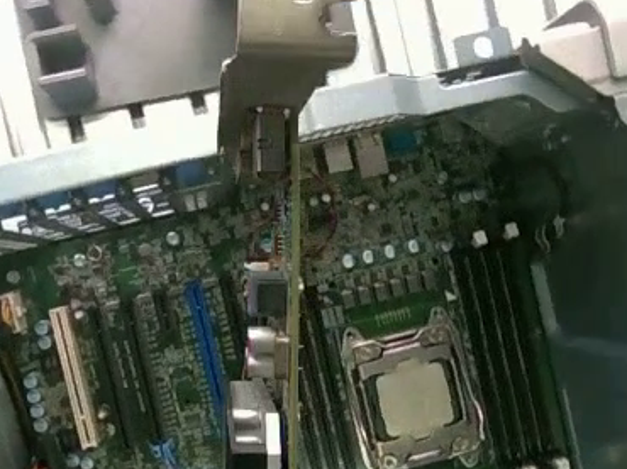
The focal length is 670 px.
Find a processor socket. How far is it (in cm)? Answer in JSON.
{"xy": [417, 410], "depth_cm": 40.8}
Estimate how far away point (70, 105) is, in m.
0.418
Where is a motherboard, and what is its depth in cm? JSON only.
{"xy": [436, 441], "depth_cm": 41.0}
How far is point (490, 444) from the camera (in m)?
0.415
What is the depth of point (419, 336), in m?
0.411
